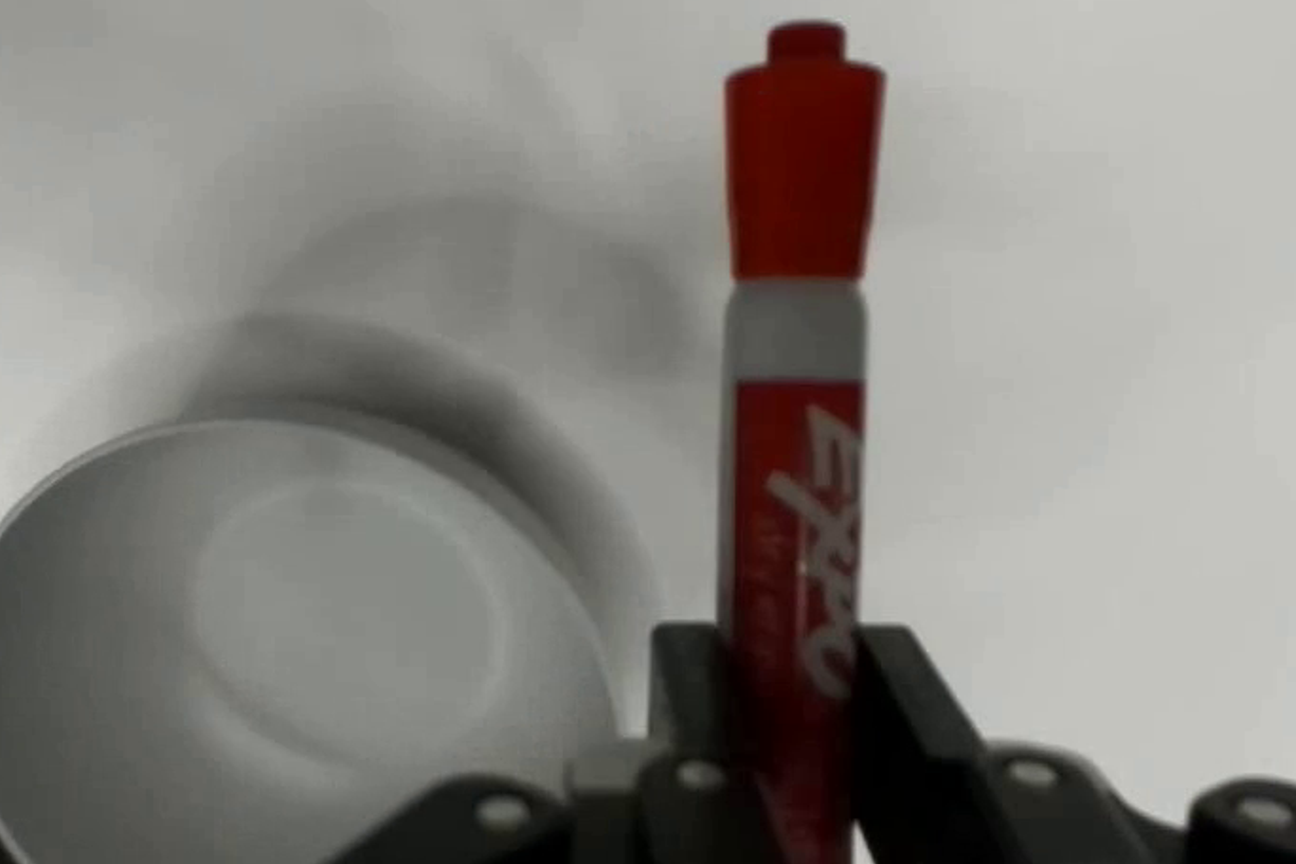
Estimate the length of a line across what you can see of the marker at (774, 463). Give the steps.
True size ≈ 1.5 cm
Opposite edges: (725, 461), (861, 467)
Size in pixels = √((861 − 725)² + (467 − 461)²) = 136 px
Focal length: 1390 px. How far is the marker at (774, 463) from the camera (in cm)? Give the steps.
Depth = focal length × true size / size in pixels = 1390 × 1.5 / 136 = 15.3 cm
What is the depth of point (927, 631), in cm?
38.2
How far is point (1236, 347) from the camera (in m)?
0.34
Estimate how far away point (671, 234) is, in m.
0.34
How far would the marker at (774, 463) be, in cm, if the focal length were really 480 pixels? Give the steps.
Depth = focal length × true size / size in pixels = 480 × 1.5 / 136 = 5.3 cm
